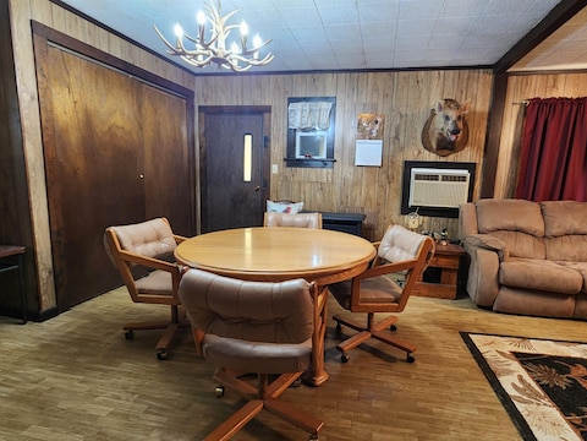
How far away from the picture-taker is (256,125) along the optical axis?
4.28 m

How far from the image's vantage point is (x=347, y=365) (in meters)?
1.99

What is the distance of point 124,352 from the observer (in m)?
2.20

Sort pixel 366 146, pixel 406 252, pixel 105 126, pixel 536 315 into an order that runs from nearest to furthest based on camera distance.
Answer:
pixel 406 252 → pixel 536 315 → pixel 105 126 → pixel 366 146

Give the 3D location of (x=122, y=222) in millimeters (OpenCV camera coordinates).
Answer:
(-1685, 19, 3365)

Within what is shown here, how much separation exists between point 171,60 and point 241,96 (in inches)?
34.1

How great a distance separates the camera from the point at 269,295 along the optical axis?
1098 mm

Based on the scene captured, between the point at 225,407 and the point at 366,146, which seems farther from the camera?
the point at 366,146

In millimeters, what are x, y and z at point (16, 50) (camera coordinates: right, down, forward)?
(-1903, -1176, 2401)

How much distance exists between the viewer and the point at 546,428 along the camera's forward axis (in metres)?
1.43

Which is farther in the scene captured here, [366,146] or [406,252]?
[366,146]

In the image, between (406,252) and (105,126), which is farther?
(105,126)

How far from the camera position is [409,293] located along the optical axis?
1.89 meters

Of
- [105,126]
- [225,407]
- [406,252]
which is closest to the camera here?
[225,407]

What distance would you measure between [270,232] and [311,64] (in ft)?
7.62

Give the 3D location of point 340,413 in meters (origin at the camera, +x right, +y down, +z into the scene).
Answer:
(0.25, 0.97, 1.59)

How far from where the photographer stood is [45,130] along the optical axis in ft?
8.56

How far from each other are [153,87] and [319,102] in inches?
74.3

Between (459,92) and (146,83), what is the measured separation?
138 inches

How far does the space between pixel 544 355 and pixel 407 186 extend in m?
2.27

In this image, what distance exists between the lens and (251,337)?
121cm

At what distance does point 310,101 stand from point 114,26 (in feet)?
6.83

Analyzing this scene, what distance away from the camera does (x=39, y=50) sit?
99.5 inches
